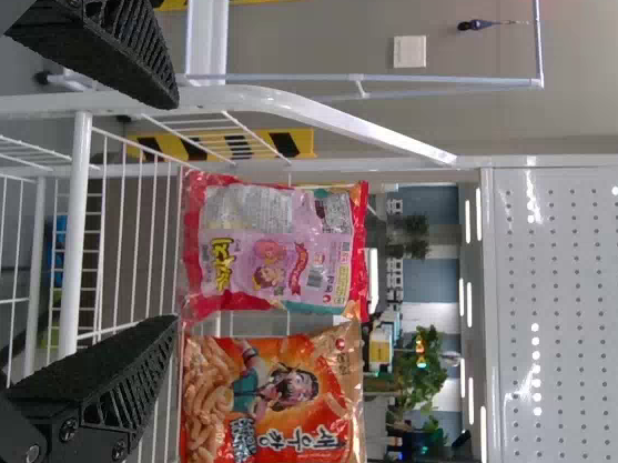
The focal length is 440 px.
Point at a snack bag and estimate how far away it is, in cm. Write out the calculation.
Location: (269, 401)
Opposite edges: (182, 410), (361, 393)
Size in pixels = √((361 − 182)² + (410 − 393)²) = 180 px
Real size ≈ 20.2 cm
Depth = focal length × real size ÷ size in pixels = 440 × 20.2 ÷ 180 = 49.4 cm
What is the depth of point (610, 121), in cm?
145.3
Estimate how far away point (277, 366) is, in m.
0.503
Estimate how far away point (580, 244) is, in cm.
51.6
